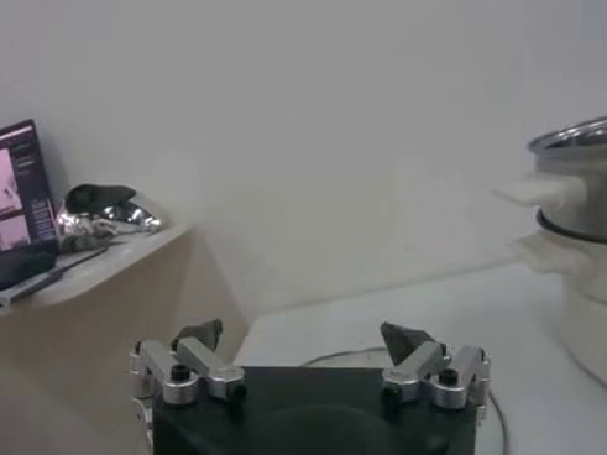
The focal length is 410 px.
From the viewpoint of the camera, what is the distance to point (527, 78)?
64.3 centimetres

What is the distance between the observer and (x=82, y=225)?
28.05 inches

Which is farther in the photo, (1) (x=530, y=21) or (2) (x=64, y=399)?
(2) (x=64, y=399)

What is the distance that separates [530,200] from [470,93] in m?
0.396

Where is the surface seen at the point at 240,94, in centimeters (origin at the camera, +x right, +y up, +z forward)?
(-11.1, 23.2, 71.4)

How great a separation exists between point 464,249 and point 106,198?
627 millimetres

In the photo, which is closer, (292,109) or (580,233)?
(580,233)

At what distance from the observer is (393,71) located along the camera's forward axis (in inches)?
26.37

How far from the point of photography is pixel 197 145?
74.1 cm

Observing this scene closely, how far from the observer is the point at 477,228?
69.0cm

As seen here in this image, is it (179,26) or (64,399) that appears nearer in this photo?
(179,26)

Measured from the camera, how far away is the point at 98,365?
33.12 inches

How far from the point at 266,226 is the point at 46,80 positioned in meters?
0.518

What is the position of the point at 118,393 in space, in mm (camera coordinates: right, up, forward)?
(-397, -355, 845)

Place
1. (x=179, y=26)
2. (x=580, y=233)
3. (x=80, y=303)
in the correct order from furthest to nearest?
1. (x=80, y=303)
2. (x=179, y=26)
3. (x=580, y=233)

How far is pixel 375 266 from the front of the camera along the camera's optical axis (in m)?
0.725

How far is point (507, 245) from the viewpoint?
0.687m

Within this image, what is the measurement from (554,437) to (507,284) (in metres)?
0.308

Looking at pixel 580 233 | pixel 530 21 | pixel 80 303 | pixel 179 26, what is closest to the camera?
pixel 580 233

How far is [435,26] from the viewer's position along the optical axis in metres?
0.650

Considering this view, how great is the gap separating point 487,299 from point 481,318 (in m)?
0.055

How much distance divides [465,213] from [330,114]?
279 mm

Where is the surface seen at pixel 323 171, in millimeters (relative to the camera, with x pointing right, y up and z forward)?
(33, 97, 713)
